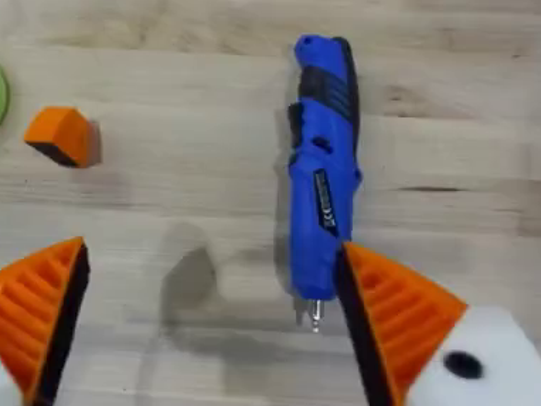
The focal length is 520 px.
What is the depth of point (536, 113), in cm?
42.1
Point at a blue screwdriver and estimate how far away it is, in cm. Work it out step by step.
Location: (325, 115)
Endpoints: (323, 37), (326, 300)
Size in the image = √((326 − 323)² + (300 − 37)²) = 263 px
True size ≈ 20.0 cm
Depth = focal length × true size ÷ size in the image = 520 × 20.0 ÷ 263 = 39.5 cm
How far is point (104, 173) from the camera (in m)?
0.43
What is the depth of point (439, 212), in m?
0.42
